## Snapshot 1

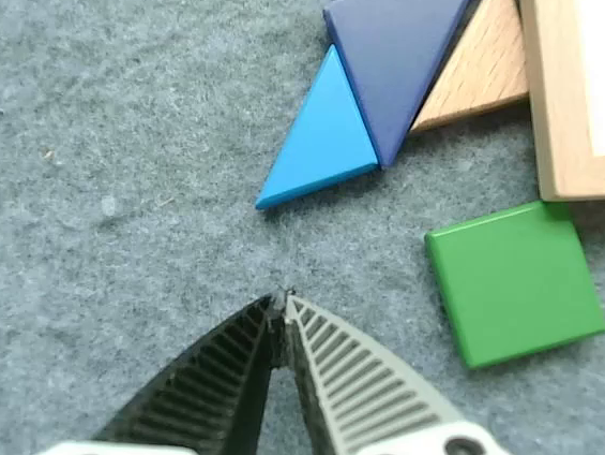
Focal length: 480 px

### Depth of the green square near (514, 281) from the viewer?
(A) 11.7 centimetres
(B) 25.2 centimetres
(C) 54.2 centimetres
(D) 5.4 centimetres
A

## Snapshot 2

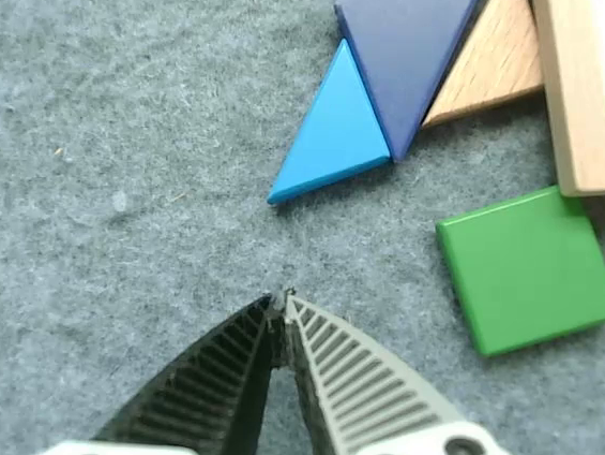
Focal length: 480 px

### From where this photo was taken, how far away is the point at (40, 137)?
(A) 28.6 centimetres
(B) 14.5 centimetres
B

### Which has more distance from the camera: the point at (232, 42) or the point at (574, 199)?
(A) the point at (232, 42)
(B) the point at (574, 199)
A

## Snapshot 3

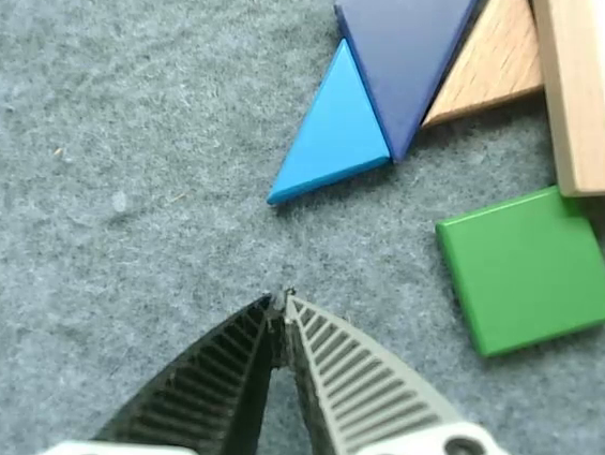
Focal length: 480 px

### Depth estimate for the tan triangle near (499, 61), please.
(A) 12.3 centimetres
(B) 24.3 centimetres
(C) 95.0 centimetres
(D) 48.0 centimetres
A

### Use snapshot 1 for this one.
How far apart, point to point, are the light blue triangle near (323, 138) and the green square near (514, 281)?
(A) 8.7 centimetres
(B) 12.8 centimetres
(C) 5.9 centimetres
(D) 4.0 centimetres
C

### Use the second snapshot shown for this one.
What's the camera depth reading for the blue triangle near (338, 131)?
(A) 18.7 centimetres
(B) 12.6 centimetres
B

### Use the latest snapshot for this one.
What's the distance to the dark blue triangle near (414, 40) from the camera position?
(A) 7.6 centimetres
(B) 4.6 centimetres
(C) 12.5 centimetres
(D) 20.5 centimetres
C

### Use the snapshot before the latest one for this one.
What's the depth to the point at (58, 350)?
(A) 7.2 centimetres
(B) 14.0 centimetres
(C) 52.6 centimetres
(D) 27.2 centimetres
B

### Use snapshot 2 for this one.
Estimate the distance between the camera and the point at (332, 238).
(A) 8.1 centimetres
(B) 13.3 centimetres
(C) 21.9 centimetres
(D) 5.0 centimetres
B

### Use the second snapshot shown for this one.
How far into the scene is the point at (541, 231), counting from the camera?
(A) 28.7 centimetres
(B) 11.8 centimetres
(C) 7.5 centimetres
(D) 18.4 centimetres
B

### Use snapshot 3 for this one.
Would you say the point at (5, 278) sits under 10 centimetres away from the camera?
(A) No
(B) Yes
A

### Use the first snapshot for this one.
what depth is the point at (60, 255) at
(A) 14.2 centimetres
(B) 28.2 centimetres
A

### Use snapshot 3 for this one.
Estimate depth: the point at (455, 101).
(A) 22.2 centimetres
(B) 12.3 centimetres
B

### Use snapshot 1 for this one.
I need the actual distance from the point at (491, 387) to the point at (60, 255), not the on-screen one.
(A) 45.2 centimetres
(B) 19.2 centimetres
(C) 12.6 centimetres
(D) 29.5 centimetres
C

